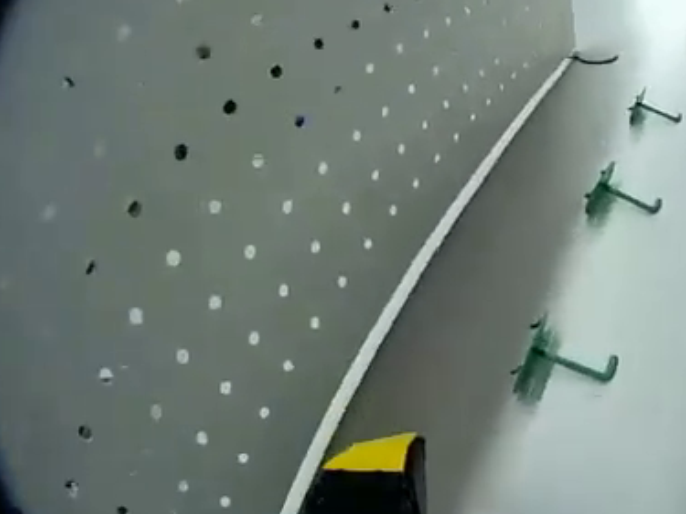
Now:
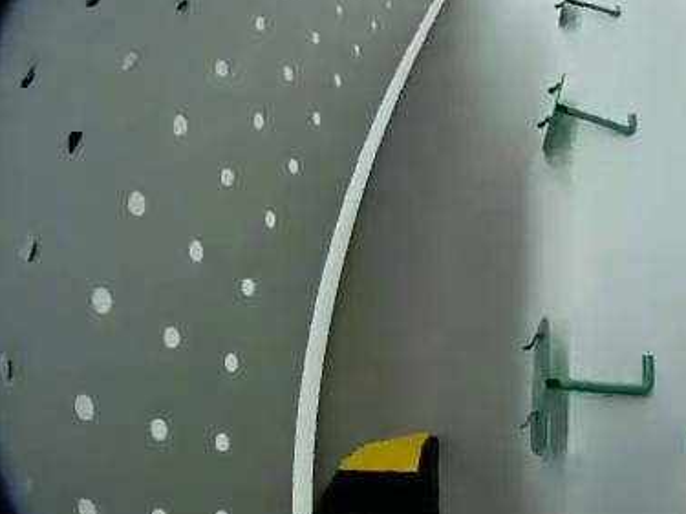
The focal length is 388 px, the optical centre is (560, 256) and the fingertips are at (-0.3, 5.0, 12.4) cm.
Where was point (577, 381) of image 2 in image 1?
[560, 357]
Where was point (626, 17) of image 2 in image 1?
[685, 123]
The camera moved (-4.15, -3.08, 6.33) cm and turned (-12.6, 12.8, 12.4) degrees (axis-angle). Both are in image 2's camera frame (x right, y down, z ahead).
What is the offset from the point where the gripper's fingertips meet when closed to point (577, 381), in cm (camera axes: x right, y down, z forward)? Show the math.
In image 1: (560, 357)
Lens distortion: small
With the camera's turn undone = (560, 357) rotated by (12.6, -12.8, -12.4) degrees = (486, 278)
Disparity in y = 278 - 381 = -103 px
Pixels from centre = 278 - 256 = 22 px
Depth = (focal length × move down - pixels from centre × move ahead) / disparity = (388 × (-3.08) - 22 × 6.33) / (-103) = (-1195.04 - 139.26) / (-103) = -1334.3 / (-103) = 13.0 cm
Right of the camera = (x - centre x) × depth / focal length = (577 - 560) × 13.0 / 388 = 0.6 cm
Down from the camera = (y - centre y) × depth / focal length = (381 - 256) × 13.0 / 388 = 4.2 cm
From the fingertips = (right, down, depth) - fingertips = (0.6, 4.2, 13.0) - (-0.3, 5.0, 12.4) = (0.9, -0.8, 0.6) cm
If I closed now, would that point be between the fingertips? maybe
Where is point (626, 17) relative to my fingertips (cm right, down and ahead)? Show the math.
In image 1: (685, 123)
Lens distortion: significant, but it mostly cancels in the depth
With the camera's turn undone = (685, 123) rotated by (12.6, -12.8, -12.4) degrees = (560, 9)
Disparity in x = 560 - 626 = -66 px
Pixels from centre = 560 - 560 = 0 px
Depth = (focal length × move right - pixels from centre × move ahead) / disparity = (388 × (-4.15) - 0 × 6.33) / (-66) = (-1610.2 - 0) / (-66) = -1610.2 / (-66) = 24.4 cm
Right of the camera ≈ 4.9 cm
Down from the camera ≈ -17.6 cm
From the fingertips = (right, down, depth) - fingertips = (4.9, -17.6, 24.4) - (-0.3, 5.0, 12.4) = (5.2, -22.6, 12.0) cm
If I closed now, would that point be between the fingertips? no
